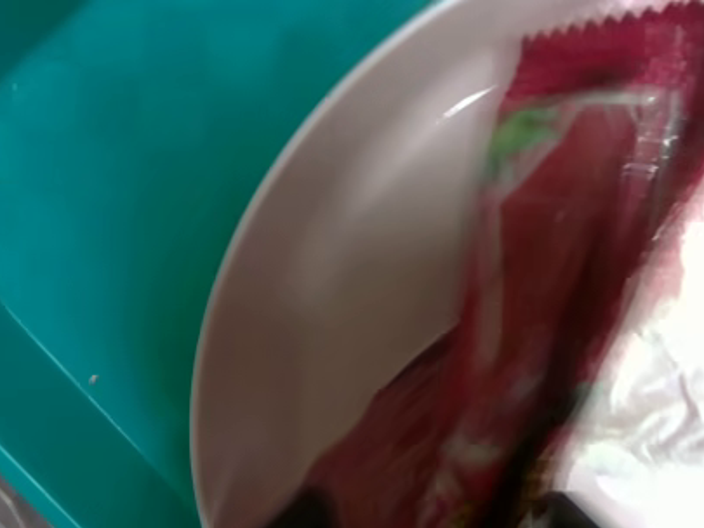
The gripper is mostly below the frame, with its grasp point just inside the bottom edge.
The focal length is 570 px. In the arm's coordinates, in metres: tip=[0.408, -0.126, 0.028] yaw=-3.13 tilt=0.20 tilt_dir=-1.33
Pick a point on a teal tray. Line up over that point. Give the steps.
Teal tray: pixel (91, 120)
Where the gripper would land: (432, 514)
Gap right in the picture ~ -0.068 m
Gap up in the picture ~ 0.065 m
Picture right, in the arm's axes = (cos(yaw), sin(yaw)) = (cos(-3.13), sin(-3.13)) = (-1.000, -0.012)
Picture up, in the arm's axes = (-sin(yaw), cos(yaw)) = (0.012, -1.000)
Move = gap right * picture right + gap up * picture up = -0.068 * (-1.000, -0.012) + 0.065 * (0.012, -1.000) = (0.069, -0.064) m
New position = tip + move = (0.408, -0.126) + (0.069, -0.064) = (0.477, -0.190) m
Distance to move = sqrt(0.069**2 + (-0.064)**2) = 0.094 m
Already lined up (within 0.02 m)? 0.094 >= 0.02, so no
